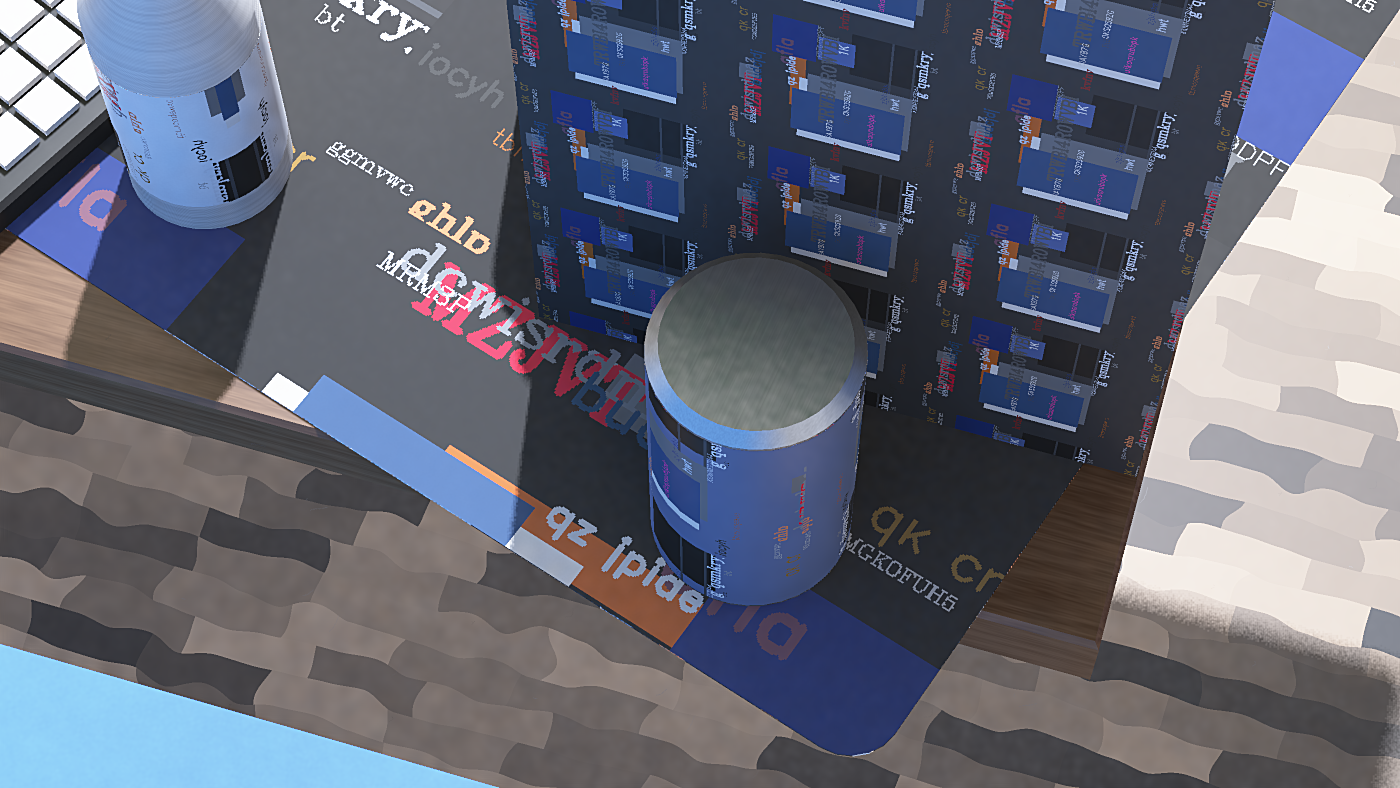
Query: Give me the range from the camera to the can at column 753, row 426. [inches]
Result: 33.8
Query: Camera distance of the surface at column 258, row 107? [inches]
Result: 39.0
Query: Find the depth of the surface at column 1011, row 215. [inches]
Result: 34.2
Query: Determine whether the surface at column 1172, row 387 or the surface at column 1155, row 105 is closer to the camera.
Result: surface at column 1155, row 105
Query: Quick one: depth of the surface at column 881, row 44? [inches]
Result: 32.0
Query: Estimate the camera's range to the surface at column 787, row 201. [inches]
Result: 35.4
Query: If I drew a straight line from the can at column 753, row 426 to the surface at column 1011, row 215, how long would it be? [inches]
Result: 3.9
